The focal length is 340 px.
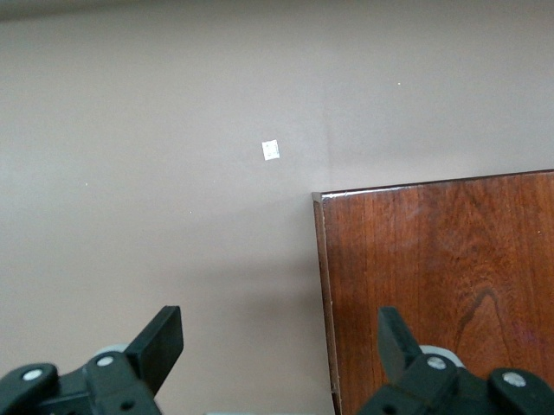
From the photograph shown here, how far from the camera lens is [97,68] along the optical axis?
543mm

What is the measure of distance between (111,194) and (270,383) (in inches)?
16.17

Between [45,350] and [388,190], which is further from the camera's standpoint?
[45,350]

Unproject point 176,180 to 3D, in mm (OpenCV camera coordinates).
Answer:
(-169, -51, 547)

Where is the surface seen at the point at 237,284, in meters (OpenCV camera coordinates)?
(-0.069, 0.120, 0.552)

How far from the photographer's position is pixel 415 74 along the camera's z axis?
52.4 centimetres

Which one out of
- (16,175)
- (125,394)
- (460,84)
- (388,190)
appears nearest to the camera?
(125,394)

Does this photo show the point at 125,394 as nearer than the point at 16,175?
Yes

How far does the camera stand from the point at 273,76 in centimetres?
53.3

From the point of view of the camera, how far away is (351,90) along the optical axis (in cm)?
52.9

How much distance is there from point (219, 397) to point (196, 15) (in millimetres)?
628

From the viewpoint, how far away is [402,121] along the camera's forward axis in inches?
20.83

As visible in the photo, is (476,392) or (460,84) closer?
(476,392)

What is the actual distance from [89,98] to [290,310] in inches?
18.90

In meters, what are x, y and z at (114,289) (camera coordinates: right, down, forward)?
(-0.277, 0.131, 0.560)

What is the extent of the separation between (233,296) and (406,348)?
46.3 centimetres

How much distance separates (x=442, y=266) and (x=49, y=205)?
1.957 ft

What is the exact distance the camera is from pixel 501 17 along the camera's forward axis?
0.51 m

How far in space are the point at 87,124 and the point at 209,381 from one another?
47.3 centimetres

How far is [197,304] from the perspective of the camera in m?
0.56

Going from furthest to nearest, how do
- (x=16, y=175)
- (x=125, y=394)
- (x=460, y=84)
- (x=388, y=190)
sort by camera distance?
(x=16, y=175) → (x=460, y=84) → (x=388, y=190) → (x=125, y=394)

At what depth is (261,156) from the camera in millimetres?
540

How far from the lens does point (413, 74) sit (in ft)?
1.72
